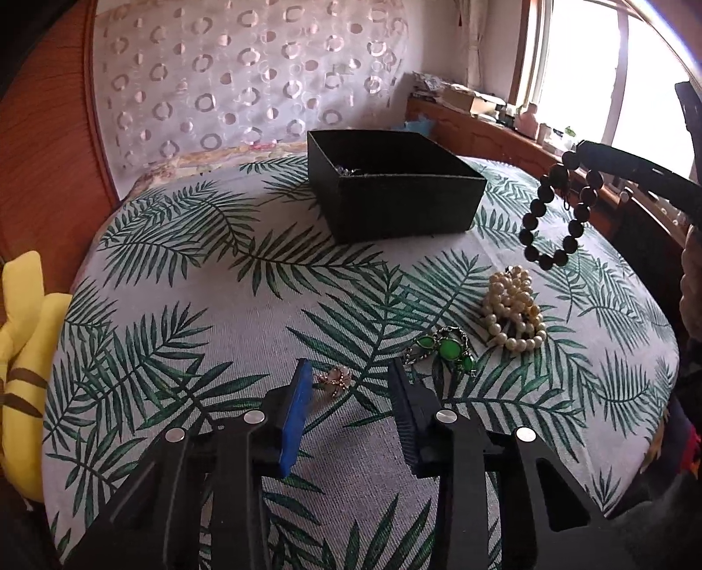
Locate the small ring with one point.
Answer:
(336,379)

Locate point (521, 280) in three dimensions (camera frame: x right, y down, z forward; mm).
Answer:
(126, -13, 170)

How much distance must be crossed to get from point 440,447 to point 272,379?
9.0 cm

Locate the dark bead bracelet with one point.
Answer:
(555, 215)

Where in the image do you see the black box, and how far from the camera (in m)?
(391, 184), 0.171 m

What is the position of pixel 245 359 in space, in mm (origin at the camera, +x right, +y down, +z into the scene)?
(-56, 32, 134)

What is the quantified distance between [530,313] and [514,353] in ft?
0.11

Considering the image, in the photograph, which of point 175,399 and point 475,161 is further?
point 475,161

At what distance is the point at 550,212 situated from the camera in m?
0.30

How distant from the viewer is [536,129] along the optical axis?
110.3cm

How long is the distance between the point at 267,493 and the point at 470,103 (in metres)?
1.98

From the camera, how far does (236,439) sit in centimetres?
6.5

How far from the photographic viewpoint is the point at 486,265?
20.1cm

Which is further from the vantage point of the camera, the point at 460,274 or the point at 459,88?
the point at 459,88

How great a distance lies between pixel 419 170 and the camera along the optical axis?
0.891 feet

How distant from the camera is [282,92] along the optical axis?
148.5 centimetres

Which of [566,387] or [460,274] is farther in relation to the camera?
[460,274]

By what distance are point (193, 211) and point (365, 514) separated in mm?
284

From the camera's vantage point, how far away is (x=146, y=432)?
0.10m

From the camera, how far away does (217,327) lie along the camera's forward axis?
0.478 feet
